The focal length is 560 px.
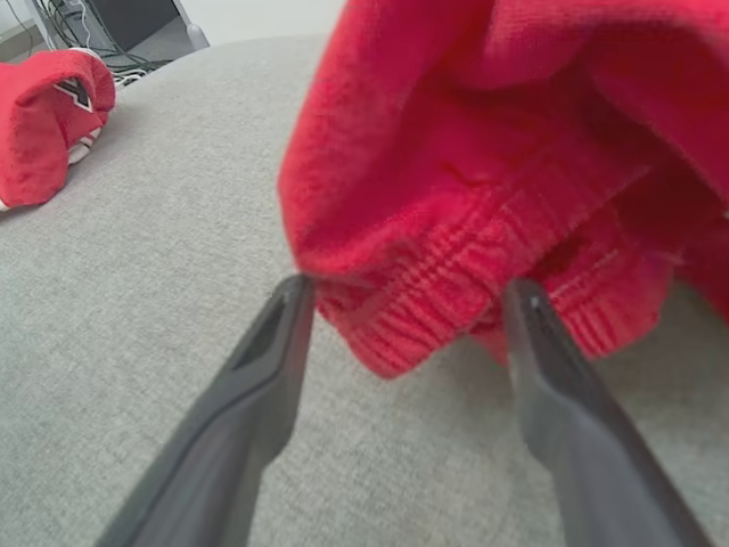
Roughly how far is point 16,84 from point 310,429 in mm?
311

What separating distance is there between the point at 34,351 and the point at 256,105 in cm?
19.8

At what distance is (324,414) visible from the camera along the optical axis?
165 mm

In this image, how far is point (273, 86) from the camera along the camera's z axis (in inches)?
15.24

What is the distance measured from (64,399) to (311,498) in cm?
11.7

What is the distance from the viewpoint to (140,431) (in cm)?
18.8

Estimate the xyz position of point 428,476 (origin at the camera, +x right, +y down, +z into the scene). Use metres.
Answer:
(0.016, 0.051, 0.140)

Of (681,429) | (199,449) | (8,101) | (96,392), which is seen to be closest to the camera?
(199,449)

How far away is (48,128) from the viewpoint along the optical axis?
1.152 feet

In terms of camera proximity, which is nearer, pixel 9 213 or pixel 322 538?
pixel 322 538

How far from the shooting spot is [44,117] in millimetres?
349

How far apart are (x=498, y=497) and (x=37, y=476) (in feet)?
0.509

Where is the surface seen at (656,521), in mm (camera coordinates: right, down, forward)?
(34, 29, 61)

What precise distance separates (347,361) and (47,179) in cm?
27.3

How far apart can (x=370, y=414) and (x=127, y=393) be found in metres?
0.095

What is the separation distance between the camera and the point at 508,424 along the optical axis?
141 millimetres

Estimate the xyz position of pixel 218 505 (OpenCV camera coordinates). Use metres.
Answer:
(-0.018, 0.028, 0.070)

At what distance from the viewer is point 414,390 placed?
159 millimetres

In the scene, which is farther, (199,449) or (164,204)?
(164,204)

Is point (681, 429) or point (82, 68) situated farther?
point (82, 68)

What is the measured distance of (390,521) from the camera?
0.136 metres

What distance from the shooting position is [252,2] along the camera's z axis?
95.5 centimetres

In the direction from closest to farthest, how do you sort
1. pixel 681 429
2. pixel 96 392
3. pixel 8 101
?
pixel 681 429 → pixel 96 392 → pixel 8 101
